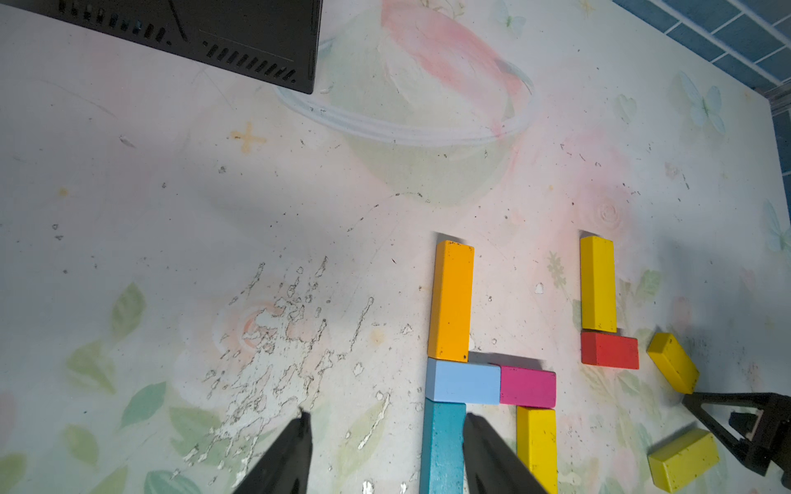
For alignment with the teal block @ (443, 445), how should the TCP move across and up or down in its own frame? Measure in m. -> 0.040 m right / 0.121 m down
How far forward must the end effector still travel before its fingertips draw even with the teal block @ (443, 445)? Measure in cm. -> 6.2 cm
